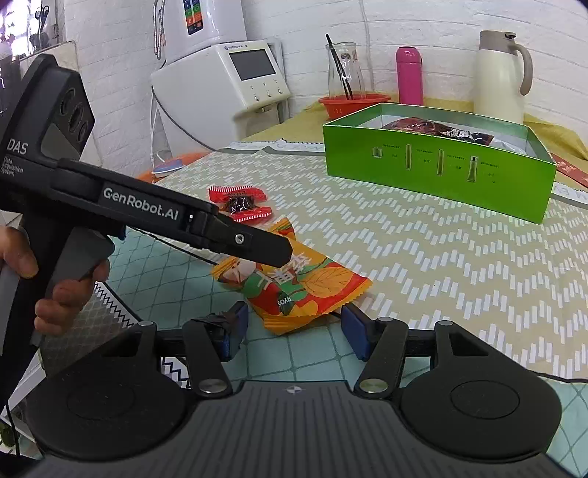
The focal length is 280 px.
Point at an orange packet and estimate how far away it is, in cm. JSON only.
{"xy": [289, 296], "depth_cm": 16.3}
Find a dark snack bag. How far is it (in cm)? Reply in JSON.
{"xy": [413, 125], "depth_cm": 30.7}
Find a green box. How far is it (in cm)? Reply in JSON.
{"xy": [505, 181], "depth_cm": 20.9}
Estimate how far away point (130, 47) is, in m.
0.717
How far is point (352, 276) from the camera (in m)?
0.167
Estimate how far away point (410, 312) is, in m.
0.161
